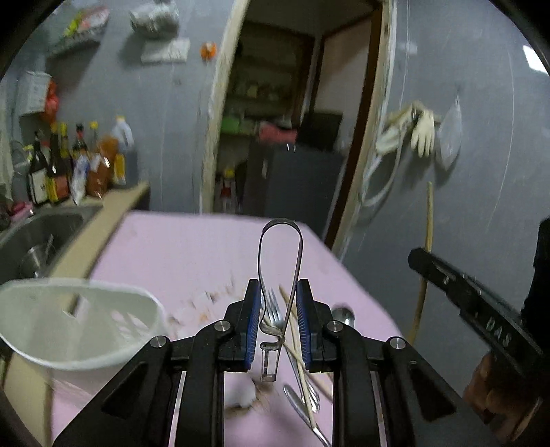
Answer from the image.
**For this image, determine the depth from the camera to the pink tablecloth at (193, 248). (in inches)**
Its depth is about 14.9 inches.

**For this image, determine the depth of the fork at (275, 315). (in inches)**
Its depth is about 11.0 inches.

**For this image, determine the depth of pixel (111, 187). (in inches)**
Its depth is about 21.5 inches.

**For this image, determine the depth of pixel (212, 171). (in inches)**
Its depth is about 30.0 inches.

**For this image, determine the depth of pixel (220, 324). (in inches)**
Its depth is about 3.1 inches.

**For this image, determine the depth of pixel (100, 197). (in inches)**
Its depth is about 19.2 inches.

